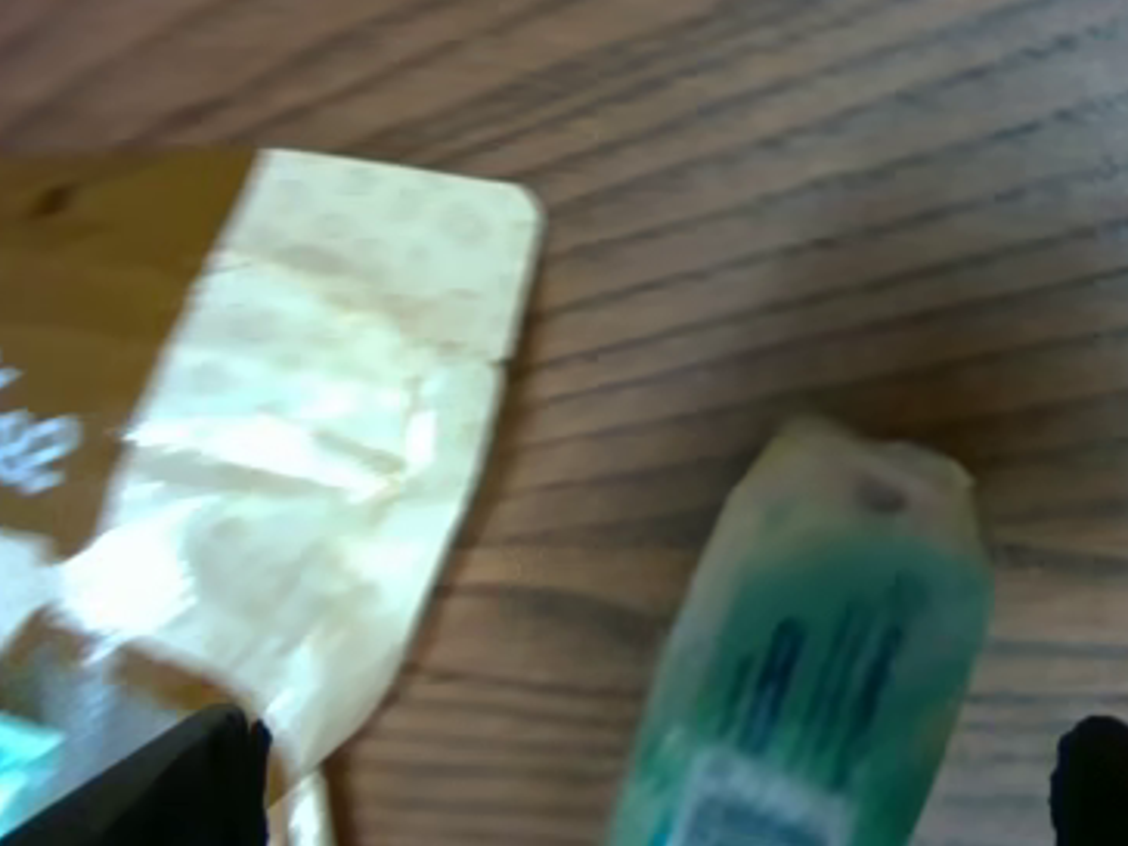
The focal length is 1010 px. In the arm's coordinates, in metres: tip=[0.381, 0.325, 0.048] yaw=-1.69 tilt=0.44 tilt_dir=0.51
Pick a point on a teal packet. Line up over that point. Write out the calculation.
Teal packet: at (832, 621)
Where the gripper would land: (687, 762)
Gap right in the picture: about 0.014 m
Gap up in the picture: about 0.015 m
Picture right, in the arm's axes = (cos(yaw), sin(yaw)) = (cos(-1.69), sin(-1.69)) = (-0.119, -0.993)
Picture up, in the arm's axes = (-sin(yaw), cos(yaw)) = (0.993, -0.119)
Move = gap right * picture right + gap up * picture up = 0.014 * (-0.119, -0.993) + 0.015 * (0.993, -0.119) = (0.013, -0.016) m
Target = tip + move = (0.381, 0.325) + (0.013, -0.016) = (0.394, 0.309) m
Length of the move = sqrt(0.013^2 + (-0.016)^2) = 0.021 m
Already lined up (within 0.02 m)? 0.021 >= 0.02, so no
